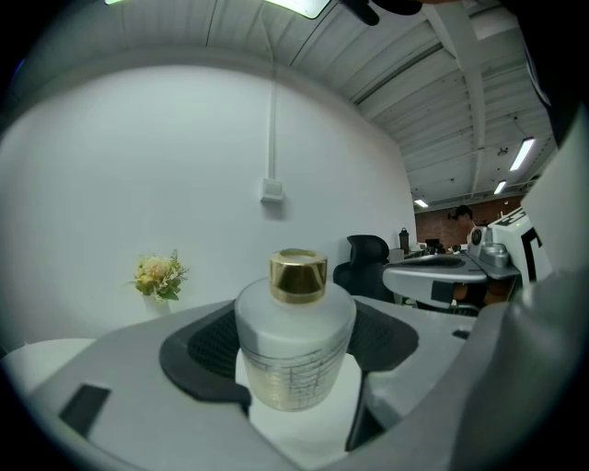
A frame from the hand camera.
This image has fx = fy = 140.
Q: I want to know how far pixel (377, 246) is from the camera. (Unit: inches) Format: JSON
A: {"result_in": 28.4}
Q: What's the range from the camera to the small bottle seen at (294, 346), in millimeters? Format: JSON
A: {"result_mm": 51}
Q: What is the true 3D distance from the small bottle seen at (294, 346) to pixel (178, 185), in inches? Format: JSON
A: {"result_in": 22.9}
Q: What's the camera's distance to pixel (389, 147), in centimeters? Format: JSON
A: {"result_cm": 134.0}
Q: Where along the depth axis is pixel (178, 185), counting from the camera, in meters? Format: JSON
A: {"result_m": 0.395}
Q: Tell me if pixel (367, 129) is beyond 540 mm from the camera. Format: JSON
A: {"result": true}
